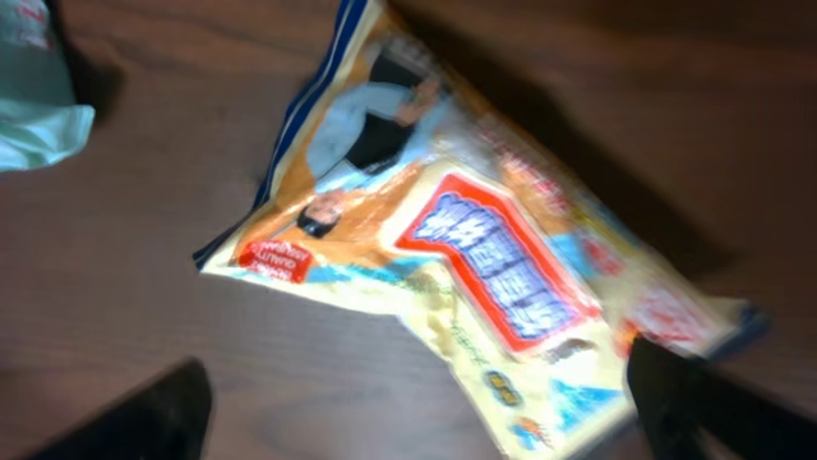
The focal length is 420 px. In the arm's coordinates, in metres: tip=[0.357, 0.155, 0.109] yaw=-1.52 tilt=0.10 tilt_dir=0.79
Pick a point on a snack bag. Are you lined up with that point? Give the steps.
Snack bag: pixel (424, 221)
Going straight down, the gripper lands at: (418, 248)
Gap right in the image ≈ 0.002 m
Gap up in the image ≈ 0.012 m
Image right, in the arm's axes = (cos(yaw), sin(yaw)) = (cos(-1.52), sin(-1.52)) = (0.051, -0.999)
Image up, in the arm's axes = (-sin(yaw), cos(yaw)) = (0.999, 0.051)
Move = gap right * image right + gap up * image up = 0.002 * (0.051, -0.999) + 0.012 * (0.999, 0.051) = (0.012, -0.001) m
Goal = tip + move = (0.357, 0.155) + (0.012, -0.001) = (0.369, 0.154) m
Length of the move = sqrt(0.012^2 + (-0.001)^2) = 0.012 m
Lined up (within 0.02 m)? 0.012 < 0.02, so yes
